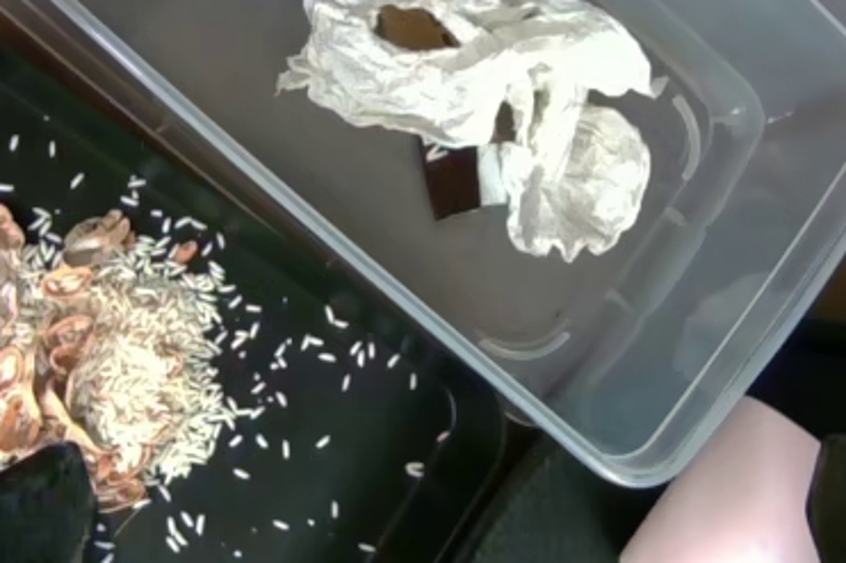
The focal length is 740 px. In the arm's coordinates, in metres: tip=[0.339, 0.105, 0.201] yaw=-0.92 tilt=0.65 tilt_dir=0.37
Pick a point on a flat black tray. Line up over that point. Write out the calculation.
Flat black tray: at (297, 422)
Going straight down, the gripper lands at: (345, 382)
Offset right in the picture ≈ -0.019 m
Offset up in the picture ≈ -0.016 m
Picture right, in the arm's axes = (cos(yaw), sin(yaw)) = (cos(-0.92), sin(-0.92)) = (0.606, -0.796)
Picture up, in the arm's axes = (-sin(yaw), cos(yaw)) = (0.796, 0.606)
Move = offset right × picture right + offset up × picture up = -0.019 × (0.606, -0.796) + (-0.016) × (0.796, 0.606) = (-0.024, 0.005) m
New position = tip + move = (0.339, 0.105) + (-0.024, 0.005) = (0.315, 0.110) m
Length of the move = √((-0.024)² + 0.005²) = 0.025 m
Lined up to begin with (within 0.02 m)? 0.025 ≥ 0.02, so no
